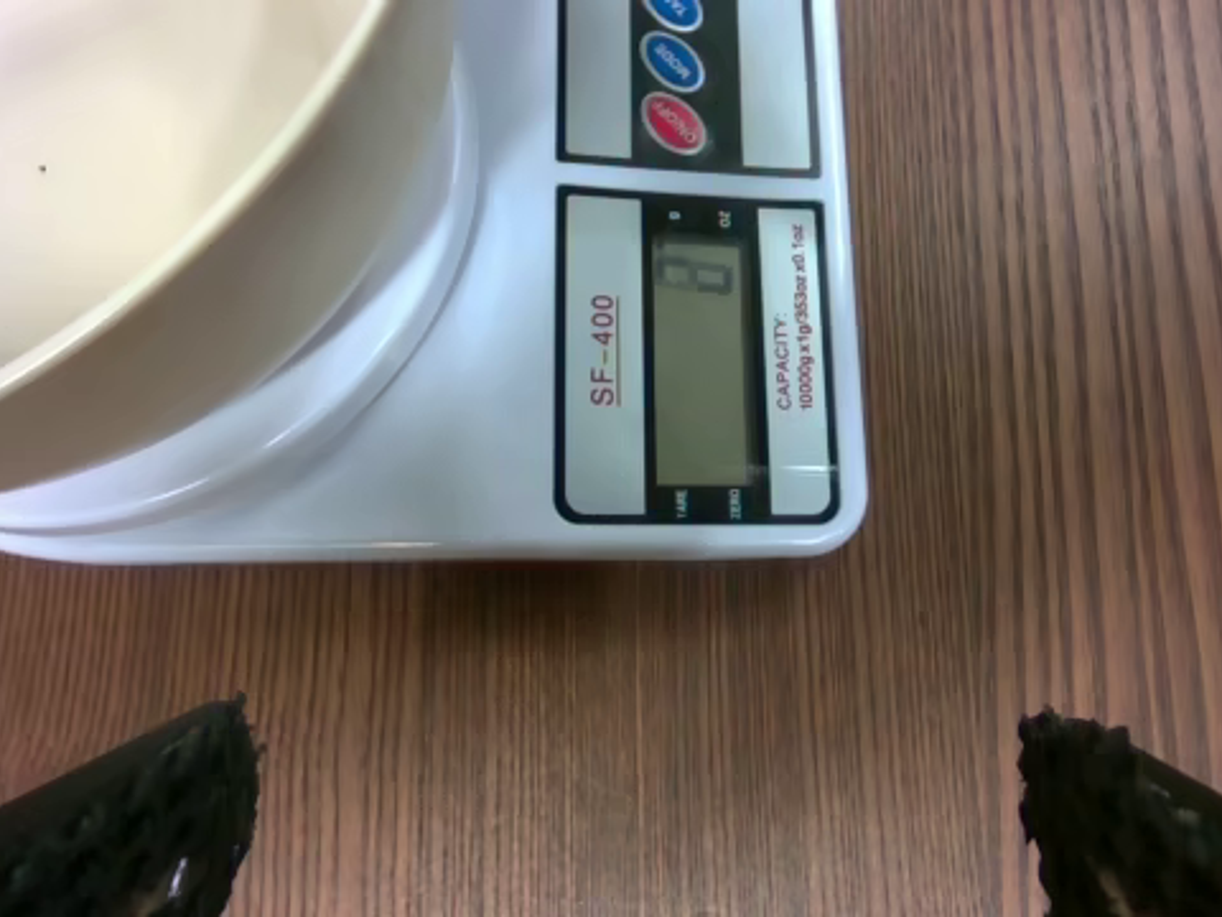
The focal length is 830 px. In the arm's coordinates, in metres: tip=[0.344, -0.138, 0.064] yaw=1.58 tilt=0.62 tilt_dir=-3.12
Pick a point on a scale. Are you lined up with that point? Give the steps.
Scale: pixel (568, 396)
Going straight down, the gripper lands at: (657, 683)
Gap right in the image ≈ -0.016 m
Gap up in the image ≈ 0.056 m
Image right, in the arm's axes = (cos(yaw), sin(yaw)) = (cos(1.58), sin(1.58)) = (-0.009, 1.000)
Image up, in the arm's axes = (-sin(yaw), cos(yaw)) = (-1.000, -0.009)
Move = gap right * image right + gap up * image up = -0.016 * (-0.009, 1.000) + 0.056 * (-1.000, -0.009) = (-0.056, -0.017) m
Goal = tip + move = (0.344, -0.138) + (-0.056, -0.017) = (0.288, -0.155) m
Length of the move = sqrt((-0.056)^2 + (-0.017)^2) = 0.059 m
Lined up (within 0.02 m)? 0.059 >= 0.02, so no
